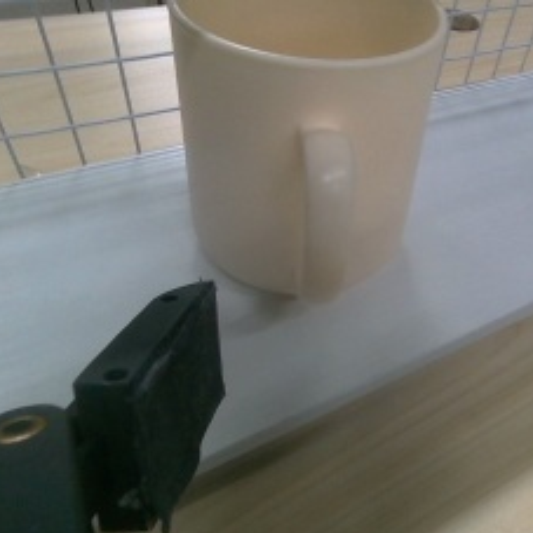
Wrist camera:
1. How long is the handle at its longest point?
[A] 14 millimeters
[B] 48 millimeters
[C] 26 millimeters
B
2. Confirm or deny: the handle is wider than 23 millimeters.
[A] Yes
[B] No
B
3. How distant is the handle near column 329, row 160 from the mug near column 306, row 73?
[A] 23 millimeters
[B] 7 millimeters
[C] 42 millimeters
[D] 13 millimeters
A
